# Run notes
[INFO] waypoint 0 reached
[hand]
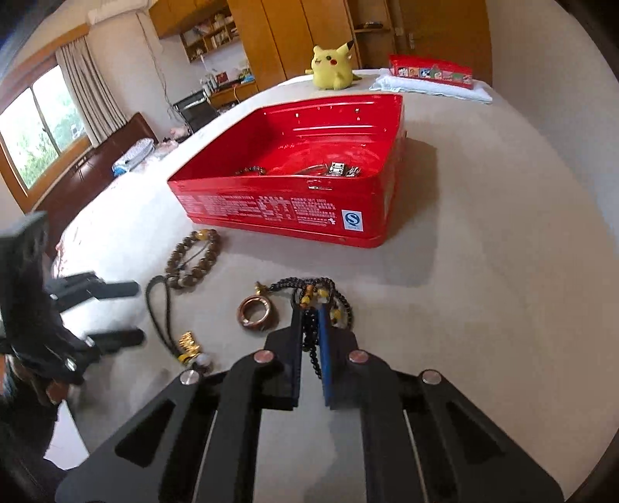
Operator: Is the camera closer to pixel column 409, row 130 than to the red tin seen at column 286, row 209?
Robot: No
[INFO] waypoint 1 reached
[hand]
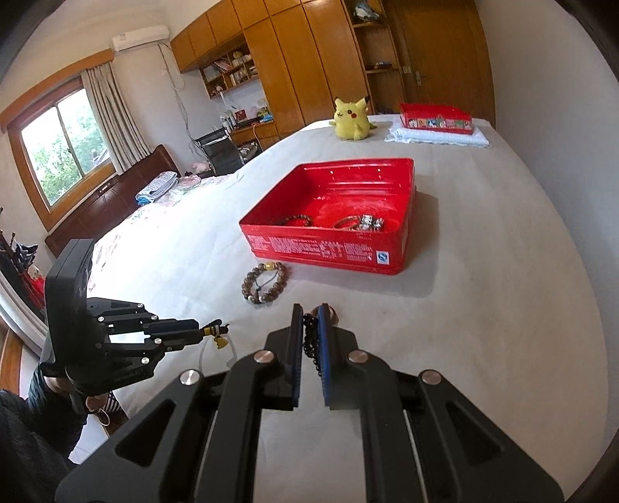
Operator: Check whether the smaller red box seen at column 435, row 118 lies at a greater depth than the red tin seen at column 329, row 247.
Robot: Yes
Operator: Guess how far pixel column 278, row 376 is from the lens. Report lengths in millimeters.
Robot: 72 millimeters
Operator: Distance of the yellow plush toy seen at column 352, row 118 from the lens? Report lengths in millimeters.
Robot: 695 millimeters
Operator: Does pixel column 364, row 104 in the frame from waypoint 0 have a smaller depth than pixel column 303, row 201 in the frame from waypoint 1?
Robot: Yes
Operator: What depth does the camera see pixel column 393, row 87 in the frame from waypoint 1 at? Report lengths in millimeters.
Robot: 1816 millimeters
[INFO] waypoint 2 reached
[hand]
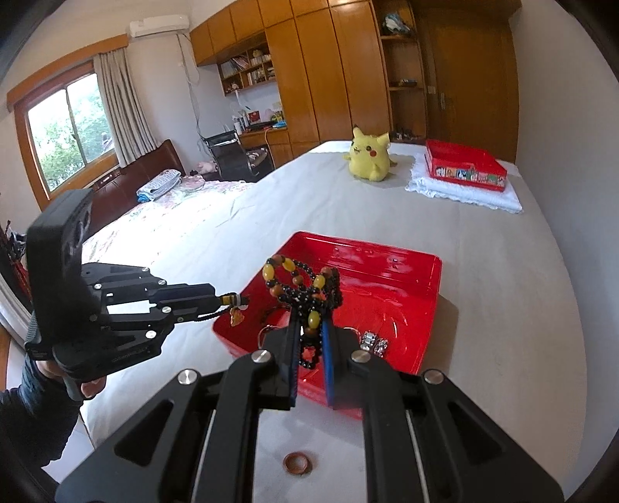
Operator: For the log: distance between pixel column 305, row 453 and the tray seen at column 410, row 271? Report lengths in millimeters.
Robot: 290 millimeters
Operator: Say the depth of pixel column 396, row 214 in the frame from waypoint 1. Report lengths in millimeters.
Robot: 381 millimeters
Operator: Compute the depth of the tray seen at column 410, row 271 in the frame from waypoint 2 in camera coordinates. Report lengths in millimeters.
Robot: 341 millimeters
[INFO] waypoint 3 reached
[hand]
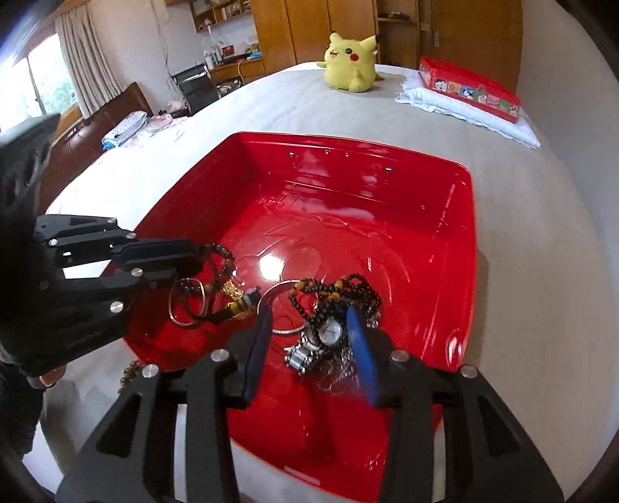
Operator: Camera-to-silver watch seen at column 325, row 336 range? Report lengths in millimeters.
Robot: 154 millimeters
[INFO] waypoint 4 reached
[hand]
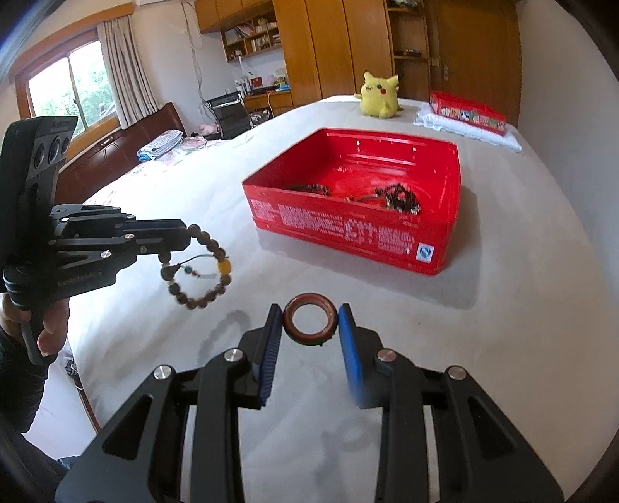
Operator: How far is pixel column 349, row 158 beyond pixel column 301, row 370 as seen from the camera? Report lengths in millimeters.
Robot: 243 millimeters
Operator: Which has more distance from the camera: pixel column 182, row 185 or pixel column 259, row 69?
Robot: Pixel column 259, row 69
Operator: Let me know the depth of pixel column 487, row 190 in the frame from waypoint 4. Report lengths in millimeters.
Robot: 311 millimeters
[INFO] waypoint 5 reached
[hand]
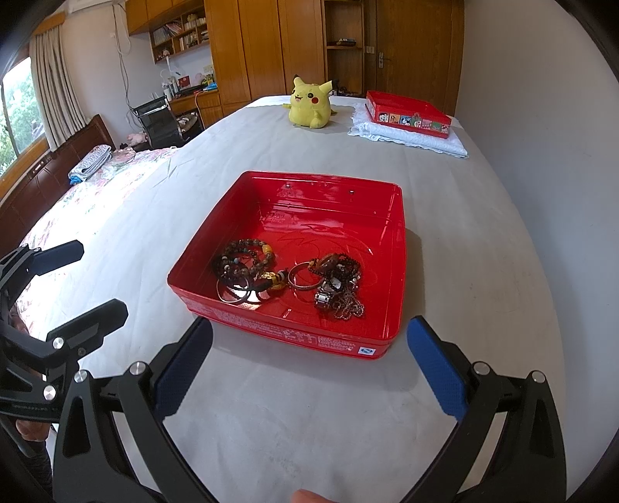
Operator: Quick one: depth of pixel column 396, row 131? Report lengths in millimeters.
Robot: 557 millimeters
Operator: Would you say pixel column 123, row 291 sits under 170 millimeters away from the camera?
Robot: No
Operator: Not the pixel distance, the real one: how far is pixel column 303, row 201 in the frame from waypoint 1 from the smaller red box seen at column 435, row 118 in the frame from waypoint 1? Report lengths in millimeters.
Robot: 548 millimeters
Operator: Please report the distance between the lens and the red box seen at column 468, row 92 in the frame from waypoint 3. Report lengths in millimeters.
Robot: 346 millimeters
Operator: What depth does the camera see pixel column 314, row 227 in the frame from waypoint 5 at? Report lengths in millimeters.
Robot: 363 millimeters
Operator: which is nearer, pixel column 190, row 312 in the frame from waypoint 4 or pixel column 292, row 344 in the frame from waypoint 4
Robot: Pixel column 292, row 344 in the frame from waypoint 4
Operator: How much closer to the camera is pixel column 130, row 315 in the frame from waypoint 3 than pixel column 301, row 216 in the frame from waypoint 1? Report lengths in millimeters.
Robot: 354 millimeters
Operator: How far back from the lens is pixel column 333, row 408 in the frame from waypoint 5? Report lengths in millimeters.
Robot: 198 millimeters
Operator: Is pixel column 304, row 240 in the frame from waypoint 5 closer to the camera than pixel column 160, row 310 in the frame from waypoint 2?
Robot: No
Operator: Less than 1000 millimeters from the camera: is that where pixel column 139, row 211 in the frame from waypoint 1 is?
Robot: No
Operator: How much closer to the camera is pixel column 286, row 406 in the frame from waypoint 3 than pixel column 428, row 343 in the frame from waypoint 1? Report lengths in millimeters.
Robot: 70 millimeters
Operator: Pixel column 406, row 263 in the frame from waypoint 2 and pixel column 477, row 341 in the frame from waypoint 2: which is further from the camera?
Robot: Pixel column 406, row 263 in the frame from waypoint 2
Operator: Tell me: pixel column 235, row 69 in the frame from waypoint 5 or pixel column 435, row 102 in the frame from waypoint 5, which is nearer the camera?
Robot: Pixel column 235, row 69 in the frame from waypoint 5
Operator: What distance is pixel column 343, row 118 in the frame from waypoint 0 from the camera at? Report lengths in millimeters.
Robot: 318 millimeters
